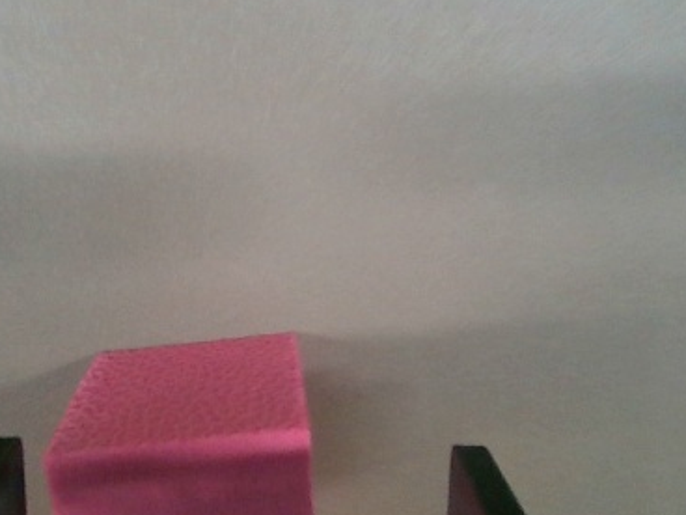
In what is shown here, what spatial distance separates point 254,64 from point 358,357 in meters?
0.09

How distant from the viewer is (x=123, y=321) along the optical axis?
20.9 cm

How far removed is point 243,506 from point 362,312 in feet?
0.25

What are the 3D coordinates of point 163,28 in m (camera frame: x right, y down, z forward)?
(-0.049, -0.062, 0.189)

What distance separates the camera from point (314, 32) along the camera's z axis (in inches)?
7.65

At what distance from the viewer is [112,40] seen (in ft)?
0.62

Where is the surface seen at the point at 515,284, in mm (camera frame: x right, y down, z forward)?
(51, 8, 220)

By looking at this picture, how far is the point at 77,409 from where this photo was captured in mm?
171

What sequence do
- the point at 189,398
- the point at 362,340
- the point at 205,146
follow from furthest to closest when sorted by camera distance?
the point at 362,340
the point at 205,146
the point at 189,398

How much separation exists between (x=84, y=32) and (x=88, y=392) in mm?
95

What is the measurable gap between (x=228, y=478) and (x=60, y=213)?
0.302 feet

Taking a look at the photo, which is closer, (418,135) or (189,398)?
(189,398)

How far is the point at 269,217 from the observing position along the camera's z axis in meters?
0.21

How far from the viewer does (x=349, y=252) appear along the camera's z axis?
0.694ft

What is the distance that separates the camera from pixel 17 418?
213 mm

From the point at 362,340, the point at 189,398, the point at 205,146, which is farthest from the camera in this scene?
the point at 362,340

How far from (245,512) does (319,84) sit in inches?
4.37

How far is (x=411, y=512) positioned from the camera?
236mm

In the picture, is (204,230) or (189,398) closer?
(189,398)

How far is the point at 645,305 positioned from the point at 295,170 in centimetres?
11.4

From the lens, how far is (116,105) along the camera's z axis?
0.19 m

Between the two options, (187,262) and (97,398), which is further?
(187,262)

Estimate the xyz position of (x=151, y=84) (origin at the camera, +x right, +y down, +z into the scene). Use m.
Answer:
(-0.053, -0.047, 0.193)
